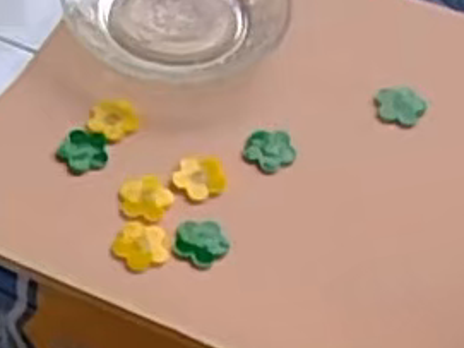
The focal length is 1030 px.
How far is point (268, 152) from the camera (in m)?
0.47
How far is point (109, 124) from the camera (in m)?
0.49
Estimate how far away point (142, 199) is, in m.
0.46
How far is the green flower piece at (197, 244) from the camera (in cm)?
45.0
